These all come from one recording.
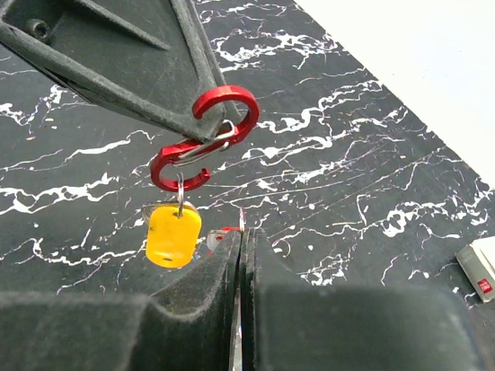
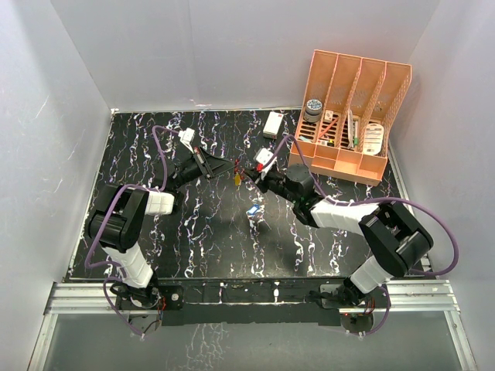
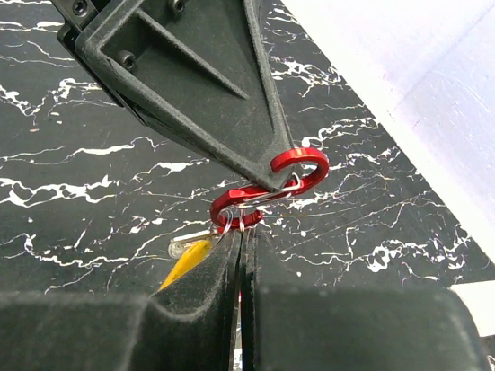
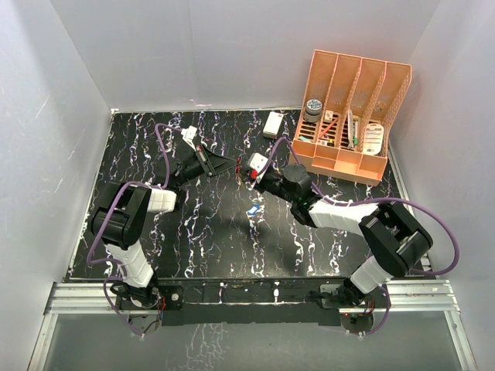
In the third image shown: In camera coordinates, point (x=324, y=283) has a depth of 35.2 cm.
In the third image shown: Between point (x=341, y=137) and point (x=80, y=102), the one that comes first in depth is point (x=80, y=102).
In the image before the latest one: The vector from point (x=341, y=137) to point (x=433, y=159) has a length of 15.4 cm.
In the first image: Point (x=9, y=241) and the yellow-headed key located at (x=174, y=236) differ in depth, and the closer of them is the yellow-headed key located at (x=174, y=236).
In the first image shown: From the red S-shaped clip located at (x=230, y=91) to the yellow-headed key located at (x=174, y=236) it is 7.2 cm.
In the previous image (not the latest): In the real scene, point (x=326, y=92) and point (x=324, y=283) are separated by 32.5 cm, point to point.
